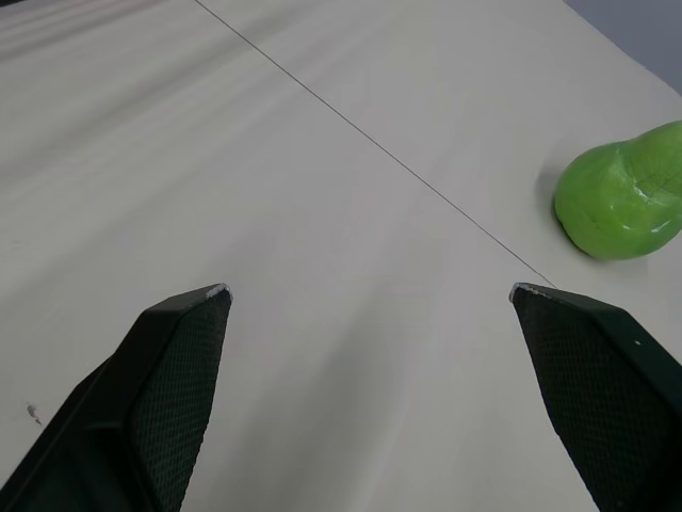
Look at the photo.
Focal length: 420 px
How much further away from here is the point at [457, 205] than the point at [41, 216]?
My estimate is 3.8 inches.
Tell me the distance from the viewpoint to the point at [160, 384].
2.5 inches, roughly.
If I'm looking through this camera, how far away is the point at [305, 346]?
The point at [305, 346] sits about 6.7 inches away.
ok so the point at [266, 174] and the point at [275, 66], which one is further away from the camera in this shot
The point at [275, 66] is more distant.
What depth does the camera see the point at [209, 117] at?
Approximately 8.3 inches.
